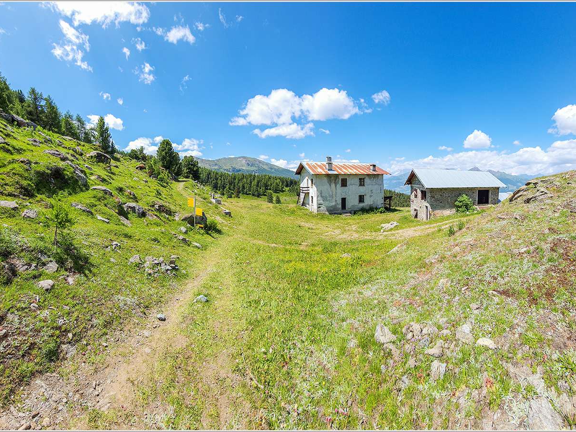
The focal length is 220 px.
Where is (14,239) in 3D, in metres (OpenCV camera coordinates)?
(-9.47, 0.84, 8.12)

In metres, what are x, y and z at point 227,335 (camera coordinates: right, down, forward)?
(-1.99, 4.05, 7.54)

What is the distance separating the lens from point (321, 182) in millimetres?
37895

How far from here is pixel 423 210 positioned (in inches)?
1134

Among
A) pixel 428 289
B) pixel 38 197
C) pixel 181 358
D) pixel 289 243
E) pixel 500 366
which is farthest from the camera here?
pixel 289 243

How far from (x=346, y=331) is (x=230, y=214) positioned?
24352mm

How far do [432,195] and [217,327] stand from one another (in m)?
29.5

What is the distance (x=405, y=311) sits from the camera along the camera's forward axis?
7489 mm

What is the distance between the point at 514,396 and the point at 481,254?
714cm

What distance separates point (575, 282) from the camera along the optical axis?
5738 millimetres

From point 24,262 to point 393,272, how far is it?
1446cm

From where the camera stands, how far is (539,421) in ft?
12.0

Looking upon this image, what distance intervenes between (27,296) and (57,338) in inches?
69.0

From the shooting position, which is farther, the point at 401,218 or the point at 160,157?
the point at 160,157

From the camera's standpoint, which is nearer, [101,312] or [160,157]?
[101,312]

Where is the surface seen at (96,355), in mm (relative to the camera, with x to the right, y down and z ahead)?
(-5283, 3882, 6376)

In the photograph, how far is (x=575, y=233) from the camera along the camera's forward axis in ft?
25.5

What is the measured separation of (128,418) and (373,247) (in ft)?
51.4

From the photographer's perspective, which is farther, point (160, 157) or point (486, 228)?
point (160, 157)

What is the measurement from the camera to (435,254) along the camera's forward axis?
1143 centimetres

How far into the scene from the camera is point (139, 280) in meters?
9.94

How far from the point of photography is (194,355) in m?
6.74

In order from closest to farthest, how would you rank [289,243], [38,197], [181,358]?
[181,358]
[38,197]
[289,243]
